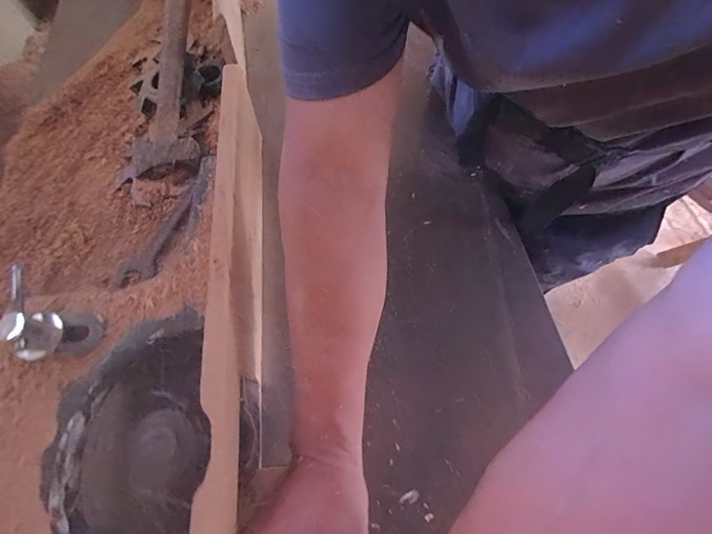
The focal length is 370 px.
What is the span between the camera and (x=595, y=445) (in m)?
0.18

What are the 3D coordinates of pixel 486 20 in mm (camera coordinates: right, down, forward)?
(72, -138, 204)

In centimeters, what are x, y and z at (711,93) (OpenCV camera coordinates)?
(18.2, -8.9, 19.4)

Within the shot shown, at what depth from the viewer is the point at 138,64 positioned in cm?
57.0

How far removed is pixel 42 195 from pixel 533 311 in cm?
64.3

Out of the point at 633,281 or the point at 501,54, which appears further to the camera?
the point at 633,281

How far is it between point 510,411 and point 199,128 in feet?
1.78

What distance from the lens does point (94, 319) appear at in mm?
297

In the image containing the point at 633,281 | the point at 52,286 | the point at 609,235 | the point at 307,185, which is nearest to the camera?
the point at 307,185

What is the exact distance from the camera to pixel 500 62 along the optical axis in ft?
0.75

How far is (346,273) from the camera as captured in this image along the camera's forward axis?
0.28m

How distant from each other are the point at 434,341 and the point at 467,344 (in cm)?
3.7

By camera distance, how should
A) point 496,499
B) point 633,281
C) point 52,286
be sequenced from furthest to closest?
point 633,281, point 52,286, point 496,499

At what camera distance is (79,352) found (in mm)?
284

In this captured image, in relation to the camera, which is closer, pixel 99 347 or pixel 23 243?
pixel 99 347

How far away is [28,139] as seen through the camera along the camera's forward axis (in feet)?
1.62

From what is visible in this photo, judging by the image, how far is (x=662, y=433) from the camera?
6.44 inches

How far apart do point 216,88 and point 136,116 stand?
0.13m

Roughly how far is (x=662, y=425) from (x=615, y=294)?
4.330 feet

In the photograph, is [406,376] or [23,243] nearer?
[406,376]

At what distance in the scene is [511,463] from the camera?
20.7cm

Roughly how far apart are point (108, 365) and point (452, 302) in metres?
0.35

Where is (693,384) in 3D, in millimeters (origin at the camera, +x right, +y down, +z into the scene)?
(137, 48, 157)
